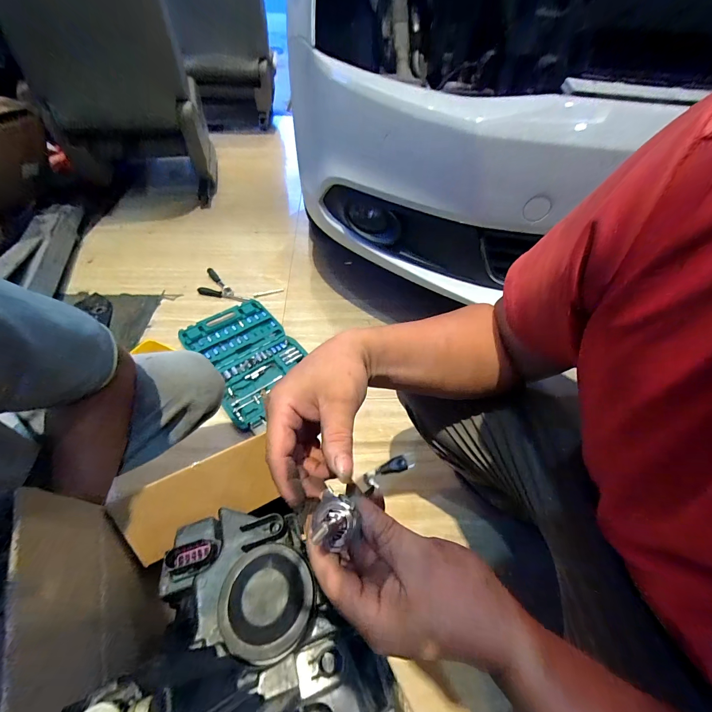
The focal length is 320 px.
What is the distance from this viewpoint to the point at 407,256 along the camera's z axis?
2.528 ft

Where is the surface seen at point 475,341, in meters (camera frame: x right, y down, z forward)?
(0.126, -0.015, 0.341)

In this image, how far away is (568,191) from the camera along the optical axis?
0.57m

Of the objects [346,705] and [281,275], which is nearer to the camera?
[346,705]

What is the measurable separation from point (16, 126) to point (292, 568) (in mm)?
1910

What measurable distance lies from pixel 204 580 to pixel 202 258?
3.693ft

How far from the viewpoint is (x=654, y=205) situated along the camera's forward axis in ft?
0.55

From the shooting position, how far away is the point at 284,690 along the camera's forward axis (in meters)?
0.21

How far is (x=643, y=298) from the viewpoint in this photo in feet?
0.58

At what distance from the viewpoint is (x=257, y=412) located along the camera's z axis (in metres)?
0.77

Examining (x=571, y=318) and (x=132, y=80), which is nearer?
(x=571, y=318)

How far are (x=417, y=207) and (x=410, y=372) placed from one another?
0.47m

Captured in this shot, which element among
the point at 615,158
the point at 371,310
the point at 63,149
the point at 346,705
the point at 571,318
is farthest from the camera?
the point at 63,149

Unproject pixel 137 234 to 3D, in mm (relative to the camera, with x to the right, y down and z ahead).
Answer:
(-867, -483, 1285)

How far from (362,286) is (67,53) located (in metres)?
1.24

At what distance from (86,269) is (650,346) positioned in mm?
1502

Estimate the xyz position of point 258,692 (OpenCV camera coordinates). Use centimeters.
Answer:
(-6.4, 22.1, 21.3)

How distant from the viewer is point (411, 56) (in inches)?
32.25

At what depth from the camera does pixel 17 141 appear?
50.51 inches

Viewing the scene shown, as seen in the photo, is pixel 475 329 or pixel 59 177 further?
pixel 59 177

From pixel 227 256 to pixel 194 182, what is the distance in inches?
24.11

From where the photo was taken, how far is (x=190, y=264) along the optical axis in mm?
1171

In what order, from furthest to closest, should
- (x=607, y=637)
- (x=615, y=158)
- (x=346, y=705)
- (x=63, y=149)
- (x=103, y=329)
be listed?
(x=63, y=149)
(x=615, y=158)
(x=103, y=329)
(x=607, y=637)
(x=346, y=705)
